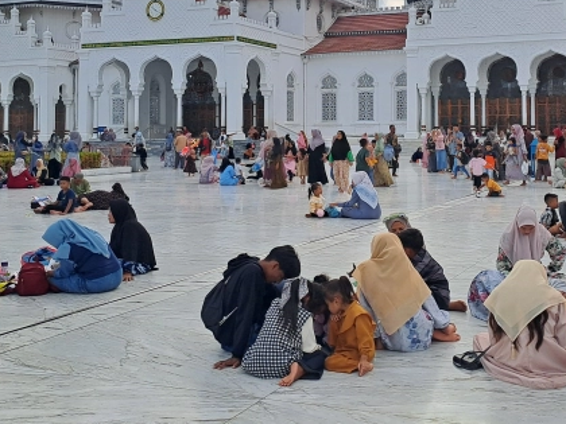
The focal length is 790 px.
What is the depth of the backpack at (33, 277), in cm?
562.5
